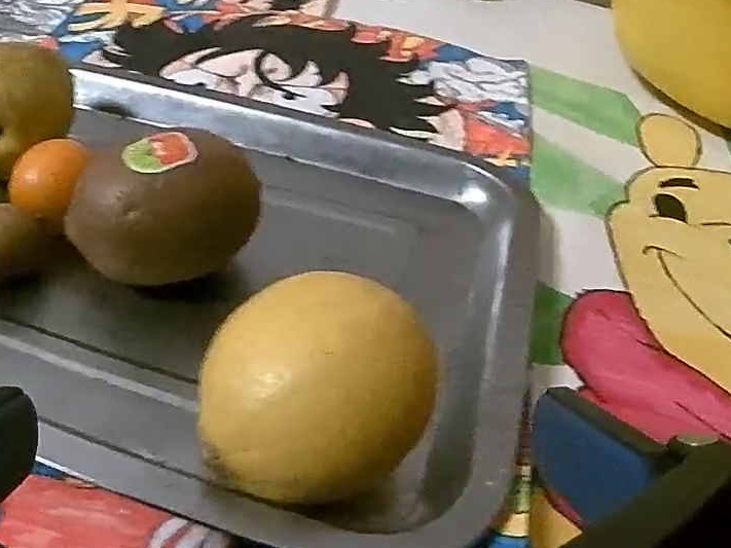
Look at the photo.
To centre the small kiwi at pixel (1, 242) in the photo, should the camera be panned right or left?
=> left
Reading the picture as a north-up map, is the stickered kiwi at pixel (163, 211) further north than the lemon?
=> yes
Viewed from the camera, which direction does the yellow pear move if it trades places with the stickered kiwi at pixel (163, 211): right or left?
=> right
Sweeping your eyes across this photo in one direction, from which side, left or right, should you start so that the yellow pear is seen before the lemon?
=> left
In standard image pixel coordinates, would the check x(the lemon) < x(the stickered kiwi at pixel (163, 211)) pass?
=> no
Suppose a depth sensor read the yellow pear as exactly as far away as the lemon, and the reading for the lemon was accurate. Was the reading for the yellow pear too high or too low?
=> too low
